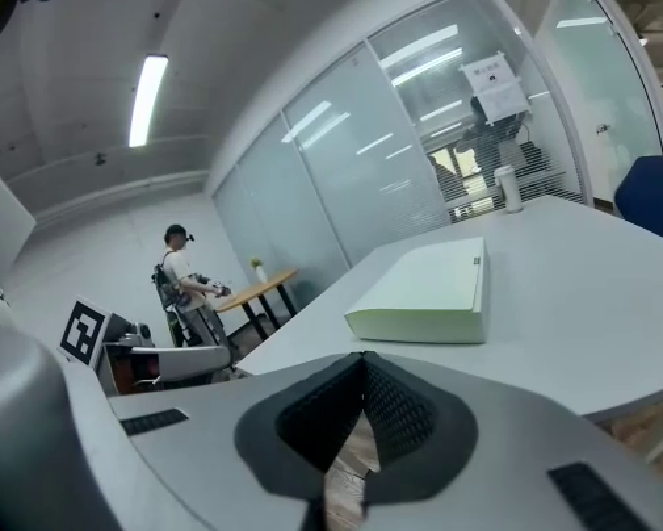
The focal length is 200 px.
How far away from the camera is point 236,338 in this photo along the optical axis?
10.073 feet

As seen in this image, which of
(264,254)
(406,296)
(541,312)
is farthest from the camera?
(264,254)

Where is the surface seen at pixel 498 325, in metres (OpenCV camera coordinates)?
(0.235, 0.090, 0.219)

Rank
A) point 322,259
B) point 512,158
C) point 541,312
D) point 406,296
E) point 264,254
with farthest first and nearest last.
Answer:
point 264,254
point 322,259
point 512,158
point 406,296
point 541,312

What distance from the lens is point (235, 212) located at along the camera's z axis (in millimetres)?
2892

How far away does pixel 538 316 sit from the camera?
18.1cm

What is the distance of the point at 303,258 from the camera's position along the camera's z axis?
240.0 cm

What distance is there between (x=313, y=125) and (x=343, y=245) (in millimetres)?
1203

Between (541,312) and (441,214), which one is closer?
(541,312)

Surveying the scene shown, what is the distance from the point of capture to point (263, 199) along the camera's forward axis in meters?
2.41

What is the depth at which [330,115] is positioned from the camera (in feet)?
4.92

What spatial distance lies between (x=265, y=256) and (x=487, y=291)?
2854 mm

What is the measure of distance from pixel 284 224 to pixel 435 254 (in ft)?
7.00

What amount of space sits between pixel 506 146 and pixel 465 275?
1363 mm

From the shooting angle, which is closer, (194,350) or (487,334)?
(194,350)

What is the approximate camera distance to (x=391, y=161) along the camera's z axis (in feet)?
4.55

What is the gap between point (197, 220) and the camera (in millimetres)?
3070

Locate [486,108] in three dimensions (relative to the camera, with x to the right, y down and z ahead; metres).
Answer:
(0.991, -1.049, 0.842)

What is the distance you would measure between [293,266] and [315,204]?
92.3cm

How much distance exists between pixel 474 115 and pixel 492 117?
128mm

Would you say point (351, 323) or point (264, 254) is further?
point (264, 254)

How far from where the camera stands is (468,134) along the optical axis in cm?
99.7

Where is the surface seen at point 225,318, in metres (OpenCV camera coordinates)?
(-1.766, 0.877, 3.118)
